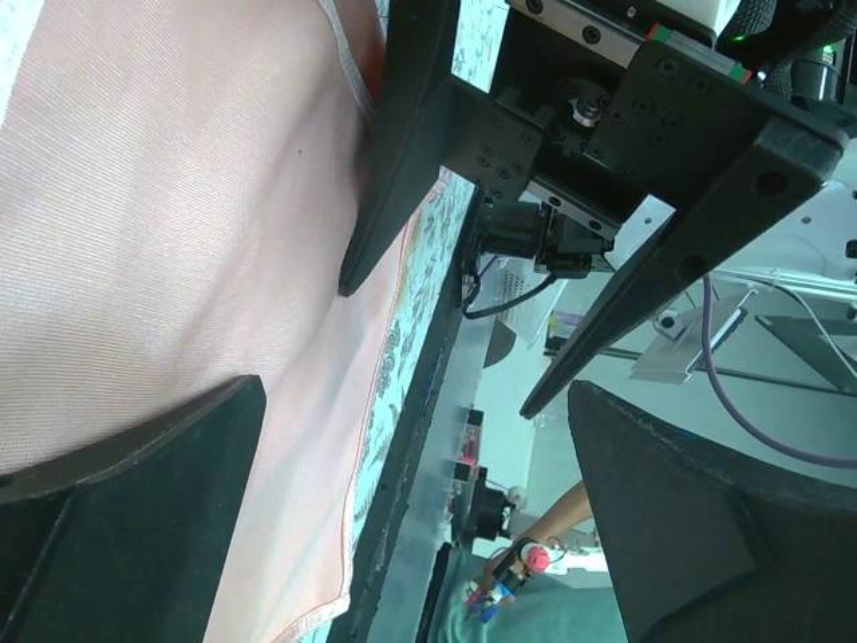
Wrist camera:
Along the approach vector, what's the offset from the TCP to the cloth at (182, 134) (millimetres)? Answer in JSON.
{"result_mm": 22}
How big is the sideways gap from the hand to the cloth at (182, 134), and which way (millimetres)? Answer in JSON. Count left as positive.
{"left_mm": 50}
